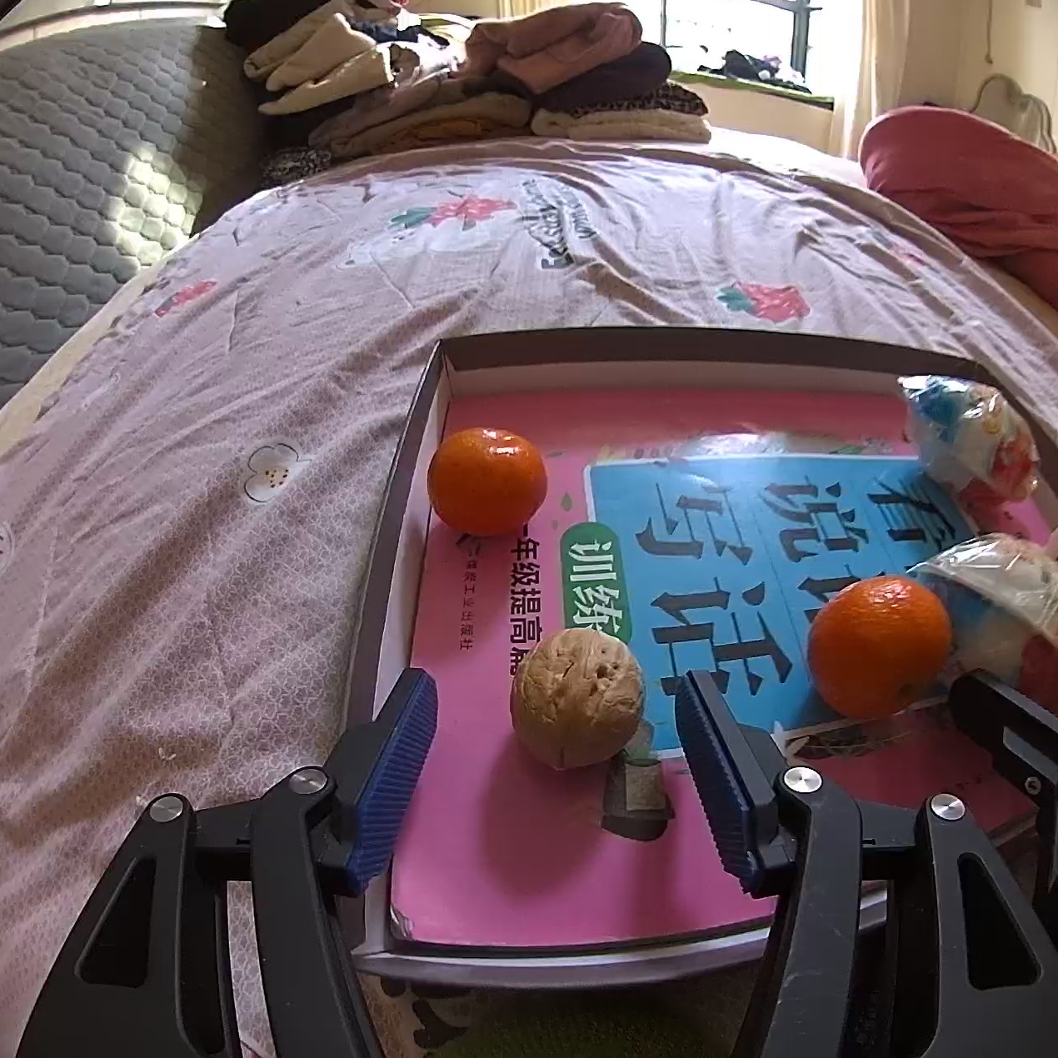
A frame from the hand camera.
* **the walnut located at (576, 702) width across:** 3.0 cm
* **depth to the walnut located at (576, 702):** 10.9 cm
